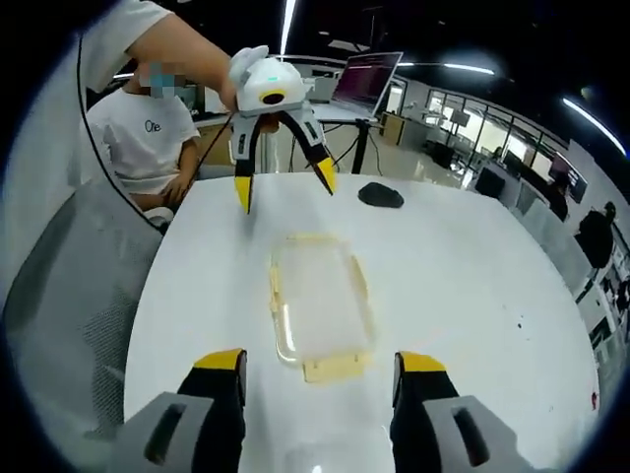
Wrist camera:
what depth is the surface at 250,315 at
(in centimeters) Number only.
21.7

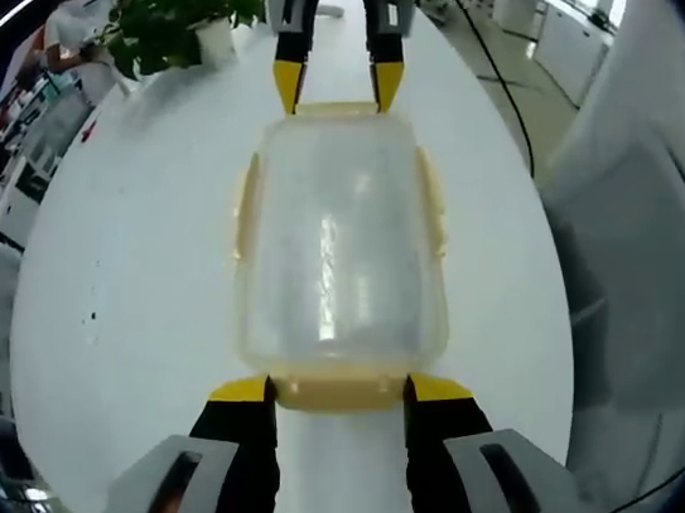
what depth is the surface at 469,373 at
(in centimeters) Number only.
19.7

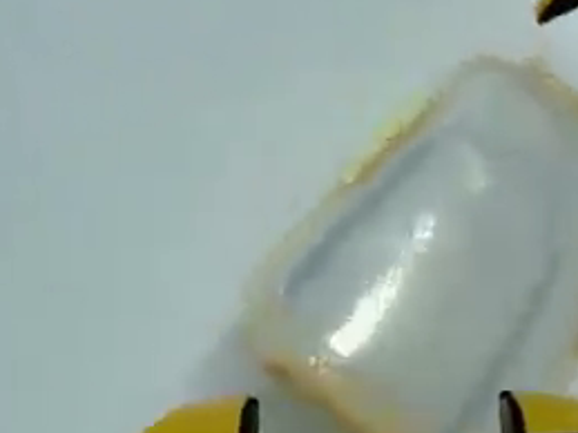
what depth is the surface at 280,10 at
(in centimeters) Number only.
29.9

